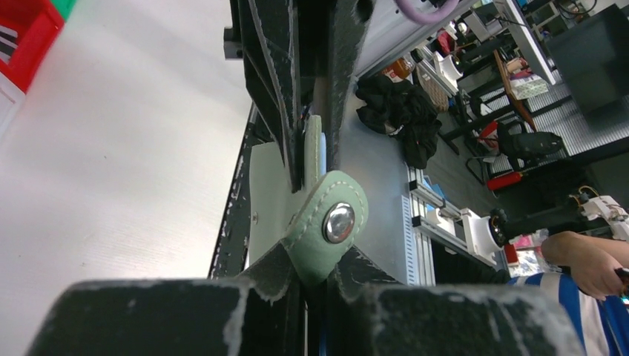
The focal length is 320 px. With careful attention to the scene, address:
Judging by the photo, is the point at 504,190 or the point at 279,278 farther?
the point at 504,190

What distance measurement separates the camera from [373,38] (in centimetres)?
84.2

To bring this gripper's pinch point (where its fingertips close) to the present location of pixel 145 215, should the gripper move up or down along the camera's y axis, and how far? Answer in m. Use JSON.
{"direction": "down", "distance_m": 0.029}

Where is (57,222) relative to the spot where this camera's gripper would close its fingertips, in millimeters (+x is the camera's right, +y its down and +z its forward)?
(-286, 30, 200)

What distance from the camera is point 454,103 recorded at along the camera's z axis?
436.6cm

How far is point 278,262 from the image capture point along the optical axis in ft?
0.291

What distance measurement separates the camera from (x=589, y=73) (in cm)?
358.9

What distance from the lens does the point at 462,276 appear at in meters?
0.995

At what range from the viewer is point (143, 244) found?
0.400 metres

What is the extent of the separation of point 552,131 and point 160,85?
4.521m

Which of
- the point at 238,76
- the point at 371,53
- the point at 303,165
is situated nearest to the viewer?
the point at 303,165

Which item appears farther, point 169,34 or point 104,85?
point 169,34

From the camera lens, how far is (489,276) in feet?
3.432

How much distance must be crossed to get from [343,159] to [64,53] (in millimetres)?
529

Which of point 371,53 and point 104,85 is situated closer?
point 104,85

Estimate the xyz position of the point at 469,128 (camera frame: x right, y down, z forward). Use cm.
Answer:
(183.3, -61.4, 389.3)

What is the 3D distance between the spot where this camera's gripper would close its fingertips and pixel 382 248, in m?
0.609

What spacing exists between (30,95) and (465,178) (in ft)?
12.859

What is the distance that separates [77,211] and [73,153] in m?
0.072

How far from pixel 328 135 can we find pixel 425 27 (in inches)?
31.43

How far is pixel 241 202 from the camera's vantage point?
520mm

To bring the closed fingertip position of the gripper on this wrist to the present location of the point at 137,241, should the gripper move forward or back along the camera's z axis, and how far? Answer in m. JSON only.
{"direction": "forward", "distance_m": 0.247}

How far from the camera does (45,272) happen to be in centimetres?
32.8

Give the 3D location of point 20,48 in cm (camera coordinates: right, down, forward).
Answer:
(-32.8, -14.3, 34.9)

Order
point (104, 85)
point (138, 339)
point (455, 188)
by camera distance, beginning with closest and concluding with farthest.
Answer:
point (138, 339)
point (104, 85)
point (455, 188)

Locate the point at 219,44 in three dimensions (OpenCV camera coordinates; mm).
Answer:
(-193, -260, 618)

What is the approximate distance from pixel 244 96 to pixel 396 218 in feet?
1.534
